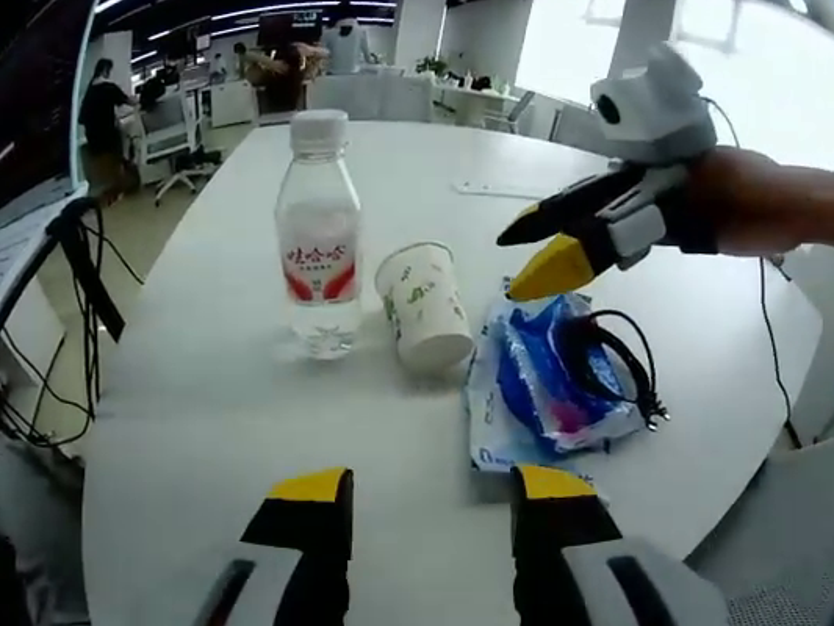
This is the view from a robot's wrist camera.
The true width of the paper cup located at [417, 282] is fifty-two millimetres.
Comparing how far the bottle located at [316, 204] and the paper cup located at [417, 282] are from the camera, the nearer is the bottle.
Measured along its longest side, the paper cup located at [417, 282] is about ninety-nine millimetres.
